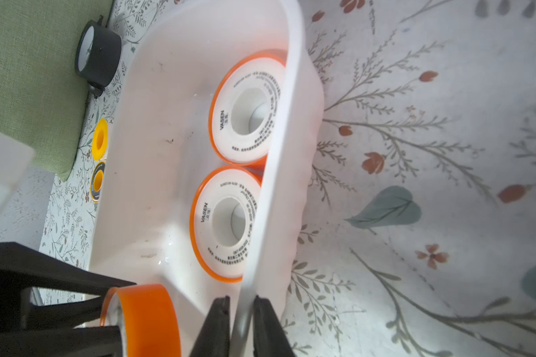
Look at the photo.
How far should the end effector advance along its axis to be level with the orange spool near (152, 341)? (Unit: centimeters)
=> Looks like 0.7 centimeters.
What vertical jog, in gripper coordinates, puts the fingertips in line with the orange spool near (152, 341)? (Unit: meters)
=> You'd move 0.031 meters down.
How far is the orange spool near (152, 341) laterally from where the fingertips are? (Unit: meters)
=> 0.045 meters to the left, roughly.
